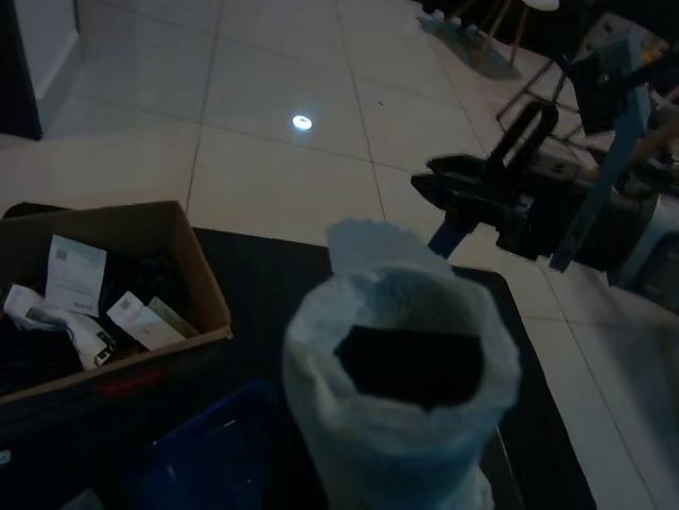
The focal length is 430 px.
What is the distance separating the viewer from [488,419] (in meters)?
0.11

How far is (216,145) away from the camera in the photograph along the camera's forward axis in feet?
3.50

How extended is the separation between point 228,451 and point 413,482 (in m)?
0.60

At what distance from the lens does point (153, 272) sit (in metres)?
0.71

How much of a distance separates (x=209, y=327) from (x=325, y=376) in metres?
0.63

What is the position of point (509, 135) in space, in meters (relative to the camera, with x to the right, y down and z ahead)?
(0.113, -0.080, 0.281)

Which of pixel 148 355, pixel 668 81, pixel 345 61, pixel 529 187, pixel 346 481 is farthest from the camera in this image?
pixel 345 61

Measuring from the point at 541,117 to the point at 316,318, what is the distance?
233 mm

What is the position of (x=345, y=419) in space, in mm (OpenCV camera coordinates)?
(1, 44, 115)

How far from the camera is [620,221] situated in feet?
0.85

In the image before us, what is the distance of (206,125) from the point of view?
3.590 feet

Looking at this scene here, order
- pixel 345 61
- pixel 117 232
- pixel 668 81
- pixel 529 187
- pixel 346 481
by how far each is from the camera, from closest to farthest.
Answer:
pixel 346 481
pixel 668 81
pixel 529 187
pixel 117 232
pixel 345 61

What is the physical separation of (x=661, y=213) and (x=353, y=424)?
0.771 feet

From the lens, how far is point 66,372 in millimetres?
583

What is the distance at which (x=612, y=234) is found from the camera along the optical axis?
263mm

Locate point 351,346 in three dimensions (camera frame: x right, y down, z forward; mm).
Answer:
(3, 26, 122)

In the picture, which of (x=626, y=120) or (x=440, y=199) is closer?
(x=626, y=120)

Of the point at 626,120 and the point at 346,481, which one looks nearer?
the point at 346,481

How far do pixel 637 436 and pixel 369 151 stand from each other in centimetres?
100.6

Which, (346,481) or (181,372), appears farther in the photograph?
(181,372)

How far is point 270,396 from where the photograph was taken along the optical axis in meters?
0.65

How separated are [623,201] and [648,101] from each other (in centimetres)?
6.5

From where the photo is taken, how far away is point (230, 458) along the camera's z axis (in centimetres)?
64.2
